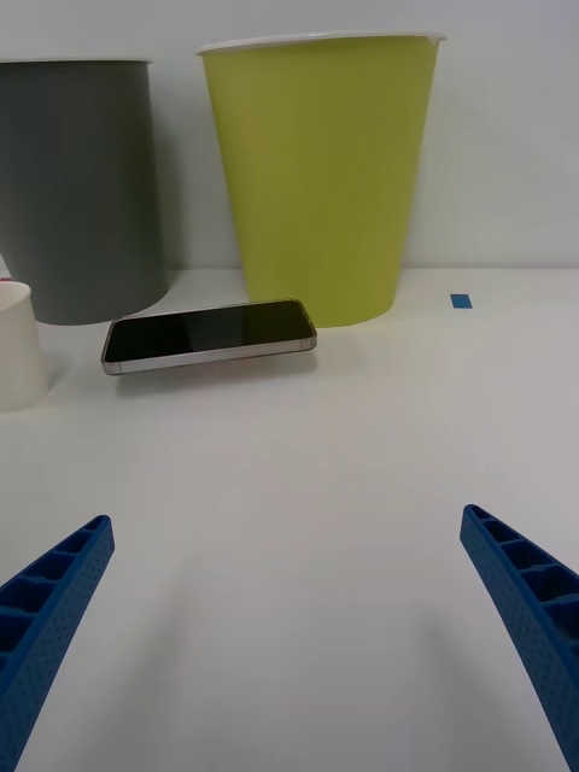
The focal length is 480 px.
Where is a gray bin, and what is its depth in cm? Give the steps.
Position in the image: (75, 192)
Opposite edges: (75, 61), (86, 323)
Apparent size = √((86 - 75)² + (323 - 61)²) = 262 px
Actual size ≈ 23.0 cm
Depth = focal length · actual size / apparent size = 480 · 23.0 / 262 = 42.1 cm
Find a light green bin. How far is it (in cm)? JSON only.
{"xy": [320, 182], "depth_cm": 37.6}
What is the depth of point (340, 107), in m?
0.342
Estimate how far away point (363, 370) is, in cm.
38.6
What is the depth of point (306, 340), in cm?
35.7
